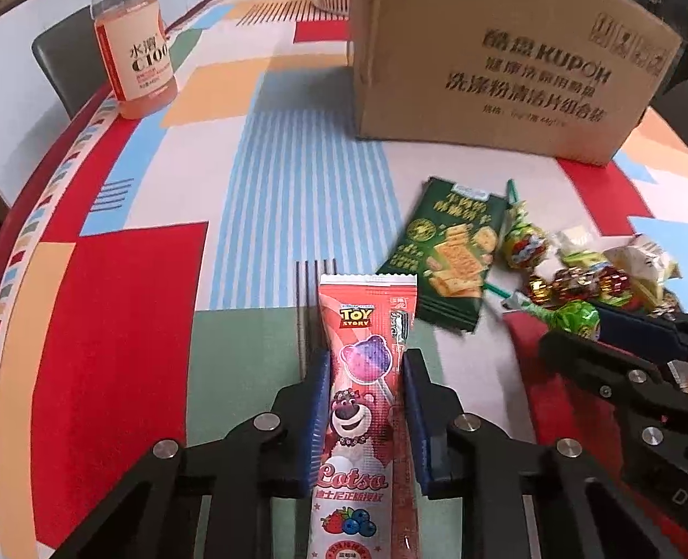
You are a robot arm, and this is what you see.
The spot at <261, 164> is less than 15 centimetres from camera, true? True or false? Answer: False
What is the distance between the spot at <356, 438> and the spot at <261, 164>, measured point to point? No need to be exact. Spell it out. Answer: Seventeen centimetres
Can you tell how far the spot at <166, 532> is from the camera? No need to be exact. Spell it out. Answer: Five centimetres
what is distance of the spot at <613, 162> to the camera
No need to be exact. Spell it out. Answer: Twenty-four centimetres
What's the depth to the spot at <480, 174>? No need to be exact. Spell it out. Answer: Twenty-one centimetres
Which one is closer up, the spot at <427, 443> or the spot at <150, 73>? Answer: The spot at <427, 443>
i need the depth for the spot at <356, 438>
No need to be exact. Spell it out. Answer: Eleven centimetres
